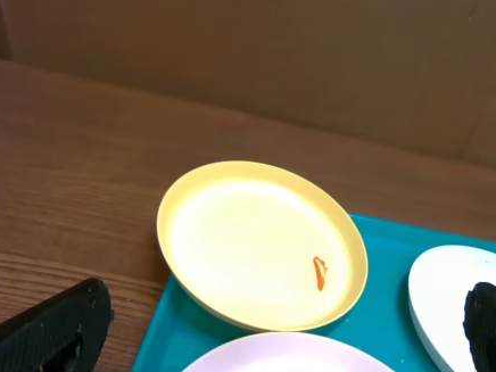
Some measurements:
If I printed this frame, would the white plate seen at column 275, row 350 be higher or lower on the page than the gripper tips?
The white plate seen at column 275, row 350 is lower in the frame.
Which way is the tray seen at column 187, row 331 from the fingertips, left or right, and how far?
Approximately 7.0 centimetres to the left.
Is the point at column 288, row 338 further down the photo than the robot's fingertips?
Yes.
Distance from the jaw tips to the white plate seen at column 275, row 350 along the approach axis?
I'd say 9.4 centimetres.
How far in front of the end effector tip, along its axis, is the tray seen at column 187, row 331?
11.0 centimetres.
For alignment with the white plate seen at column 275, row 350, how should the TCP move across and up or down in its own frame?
The gripper should go 0.8 centimetres to the left and 14.2 centimetres down.
